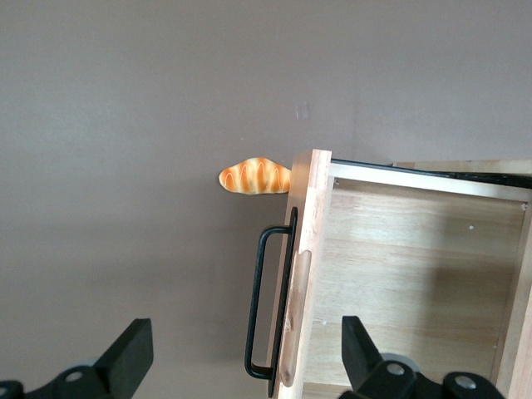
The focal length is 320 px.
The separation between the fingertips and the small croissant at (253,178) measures 39.0 centimetres.
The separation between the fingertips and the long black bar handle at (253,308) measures 17.8 centimetres.
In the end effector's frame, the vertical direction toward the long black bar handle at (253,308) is down.
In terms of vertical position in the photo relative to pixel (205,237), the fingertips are further down.
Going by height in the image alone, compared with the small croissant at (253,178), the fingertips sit lower.
